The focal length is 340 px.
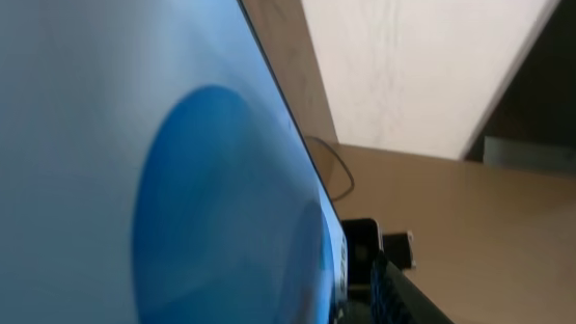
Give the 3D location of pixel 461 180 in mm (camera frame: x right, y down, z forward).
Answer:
(503, 53, 950)

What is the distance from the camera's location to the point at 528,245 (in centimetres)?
87.2

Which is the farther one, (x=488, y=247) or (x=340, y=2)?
(x=488, y=247)

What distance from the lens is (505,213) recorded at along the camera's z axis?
907 mm

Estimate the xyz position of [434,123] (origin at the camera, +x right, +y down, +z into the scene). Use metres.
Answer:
(0.355, -0.094, 0.797)

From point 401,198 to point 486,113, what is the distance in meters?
0.353

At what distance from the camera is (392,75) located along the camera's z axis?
0.668 meters

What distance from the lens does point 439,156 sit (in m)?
0.955

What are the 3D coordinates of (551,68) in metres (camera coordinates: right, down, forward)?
(0.451, -0.161, 0.545)

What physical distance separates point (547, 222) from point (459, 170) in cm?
26.8

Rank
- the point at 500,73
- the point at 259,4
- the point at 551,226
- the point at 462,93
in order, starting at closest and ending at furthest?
1. the point at 259,4
2. the point at 500,73
3. the point at 462,93
4. the point at 551,226

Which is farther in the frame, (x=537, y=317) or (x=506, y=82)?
(x=537, y=317)

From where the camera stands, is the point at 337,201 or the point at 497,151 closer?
the point at 497,151

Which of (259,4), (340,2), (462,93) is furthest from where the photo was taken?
(462,93)

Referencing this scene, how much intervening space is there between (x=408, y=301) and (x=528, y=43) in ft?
1.985

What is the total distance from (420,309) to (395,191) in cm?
95.9

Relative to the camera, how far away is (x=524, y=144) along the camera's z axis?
0.788 m

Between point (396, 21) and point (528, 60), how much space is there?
0.237m

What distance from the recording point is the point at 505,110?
0.680m

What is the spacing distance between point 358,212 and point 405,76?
452 mm

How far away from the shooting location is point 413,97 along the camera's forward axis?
2.358 feet

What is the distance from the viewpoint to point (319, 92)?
2.444ft

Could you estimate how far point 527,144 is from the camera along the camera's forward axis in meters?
0.785
